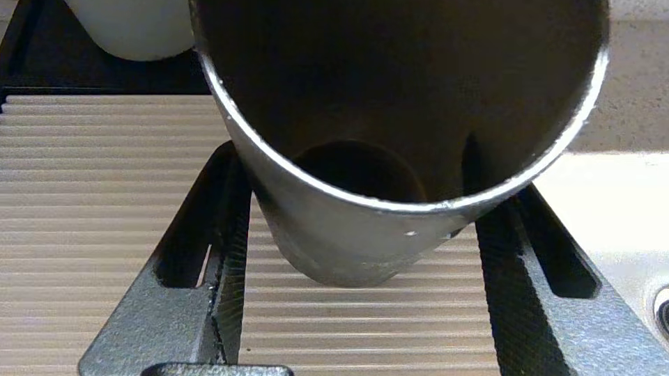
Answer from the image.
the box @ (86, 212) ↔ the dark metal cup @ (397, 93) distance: 12.8 cm
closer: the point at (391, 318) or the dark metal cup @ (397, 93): the dark metal cup @ (397, 93)
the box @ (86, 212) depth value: 17.1 cm
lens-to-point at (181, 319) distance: 6.6 cm
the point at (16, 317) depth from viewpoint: 15.3 cm
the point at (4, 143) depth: 18.2 cm
